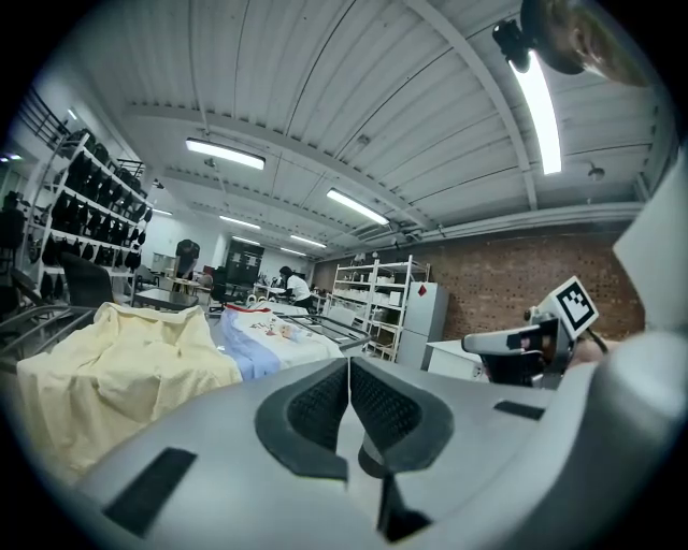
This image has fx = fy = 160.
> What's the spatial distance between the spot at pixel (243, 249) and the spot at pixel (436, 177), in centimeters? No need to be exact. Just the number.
547
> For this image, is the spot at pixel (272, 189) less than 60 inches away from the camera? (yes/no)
no
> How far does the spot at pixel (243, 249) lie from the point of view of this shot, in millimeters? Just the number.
4727
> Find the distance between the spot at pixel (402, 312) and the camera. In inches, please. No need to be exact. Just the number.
111
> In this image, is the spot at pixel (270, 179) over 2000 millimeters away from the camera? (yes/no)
yes
